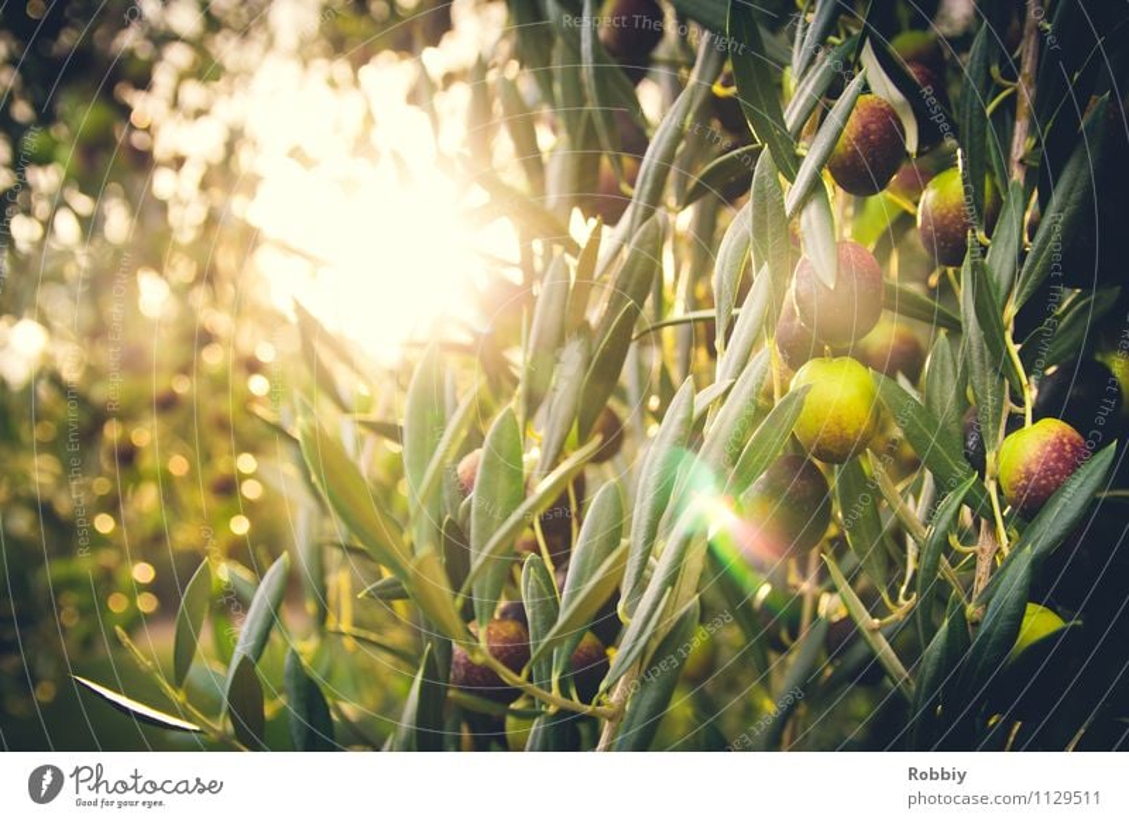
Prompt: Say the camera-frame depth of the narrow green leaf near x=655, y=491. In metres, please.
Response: 0.27 metres

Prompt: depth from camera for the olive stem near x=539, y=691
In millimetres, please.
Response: 274 millimetres

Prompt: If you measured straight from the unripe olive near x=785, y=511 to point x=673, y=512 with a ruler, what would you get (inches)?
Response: 1 inch

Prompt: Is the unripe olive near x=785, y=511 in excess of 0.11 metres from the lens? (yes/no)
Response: yes

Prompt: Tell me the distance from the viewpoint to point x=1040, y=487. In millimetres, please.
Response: 273 millimetres

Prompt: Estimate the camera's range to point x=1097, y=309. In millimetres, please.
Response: 296 millimetres

